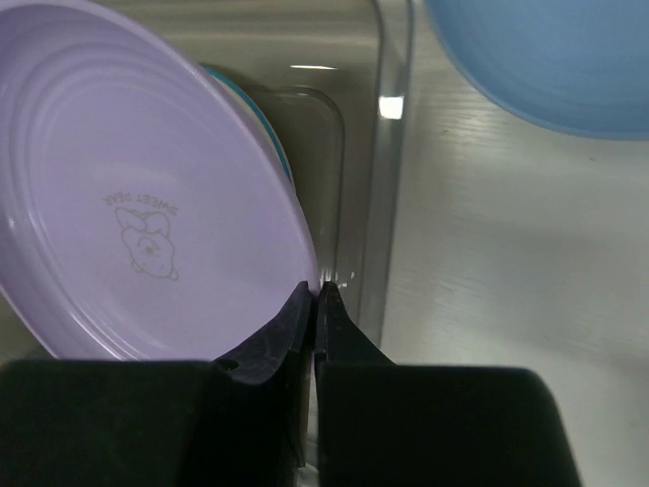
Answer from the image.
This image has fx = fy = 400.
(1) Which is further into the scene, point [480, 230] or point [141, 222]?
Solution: point [480, 230]
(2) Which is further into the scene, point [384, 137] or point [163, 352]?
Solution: point [384, 137]
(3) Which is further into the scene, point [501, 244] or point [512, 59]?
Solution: point [501, 244]
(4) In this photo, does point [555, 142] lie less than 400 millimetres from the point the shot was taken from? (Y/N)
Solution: Y
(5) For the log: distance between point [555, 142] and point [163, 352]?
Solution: approx. 241 millimetres
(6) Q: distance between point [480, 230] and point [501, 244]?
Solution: approx. 15 millimetres
